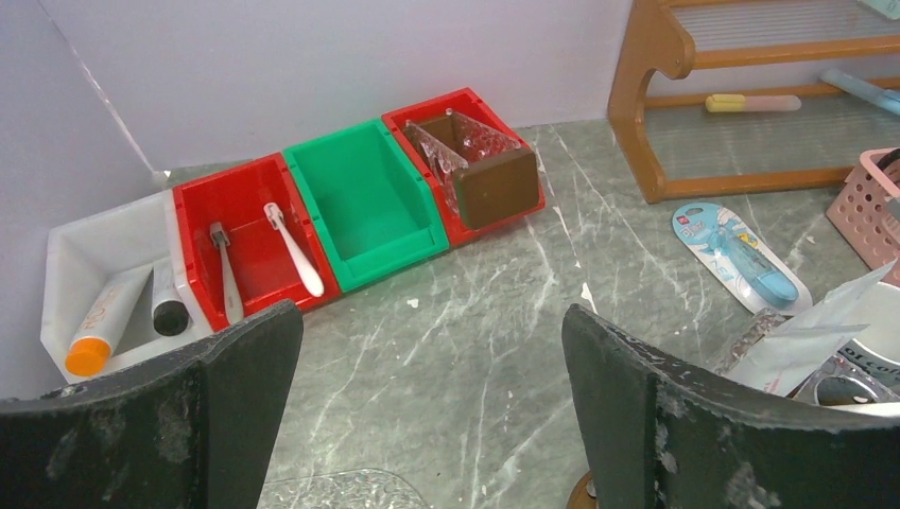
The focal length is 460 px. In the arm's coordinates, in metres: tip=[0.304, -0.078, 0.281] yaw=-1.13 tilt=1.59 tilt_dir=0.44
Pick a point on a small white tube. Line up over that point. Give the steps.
Small white tube: pixel (98, 333)
Where the gripper would land: (455, 503)
Error right in the image ≈ -0.311 m
Error up in the image ≈ 0.118 m
Image right, in the arm's axes = (cos(yaw), sin(yaw)) = (cos(-1.13), sin(-1.13)) = (0.427, -0.904)
Image up, in the arm's axes = (-sin(yaw), cos(yaw)) = (0.904, 0.427)
Move = error right × image right + error up × image up = -0.311 × (0.427, -0.904) + 0.118 × (0.904, 0.427) = (-0.026, 0.332) m
New position = tip + move = (0.304, -0.078) + (-0.026, 0.332) = (0.278, 0.254) m
Length of the move = √((-0.026)² + 0.332²) = 0.333 m
Lined up before the move (within 0.02 m)? 0.333 ≥ 0.02, so no
